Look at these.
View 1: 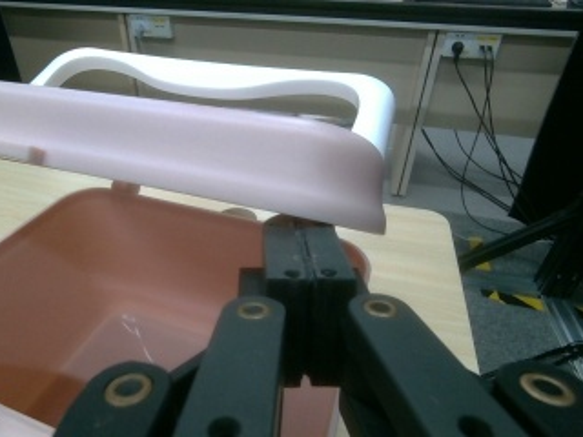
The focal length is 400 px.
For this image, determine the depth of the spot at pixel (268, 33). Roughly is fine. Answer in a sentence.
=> Looking through the camera, the spot at pixel (268, 33) is about 1477 mm away.
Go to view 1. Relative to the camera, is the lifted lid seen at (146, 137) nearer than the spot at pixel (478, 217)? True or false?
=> true
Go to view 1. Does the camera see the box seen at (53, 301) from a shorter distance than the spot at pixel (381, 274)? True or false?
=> true
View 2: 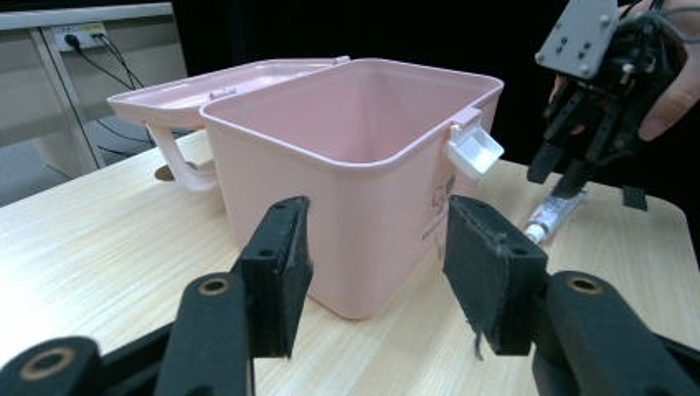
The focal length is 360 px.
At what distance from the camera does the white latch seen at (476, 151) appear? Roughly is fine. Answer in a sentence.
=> The white latch seen at (476, 151) lies at roughly 240 mm from the camera.
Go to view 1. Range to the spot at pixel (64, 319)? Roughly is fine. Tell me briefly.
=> The depth of the spot at pixel (64, 319) is 288 mm.
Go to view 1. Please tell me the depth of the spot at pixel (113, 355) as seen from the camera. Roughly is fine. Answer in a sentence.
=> The range from the camera to the spot at pixel (113, 355) is 311 mm.
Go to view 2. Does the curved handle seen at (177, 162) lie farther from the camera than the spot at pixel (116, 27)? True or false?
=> false
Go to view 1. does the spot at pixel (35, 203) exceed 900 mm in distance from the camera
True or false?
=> false
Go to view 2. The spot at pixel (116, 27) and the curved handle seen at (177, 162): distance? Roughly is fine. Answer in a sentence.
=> Taking depth into account, the spot at pixel (116, 27) and the curved handle seen at (177, 162) are 1373 mm apart.
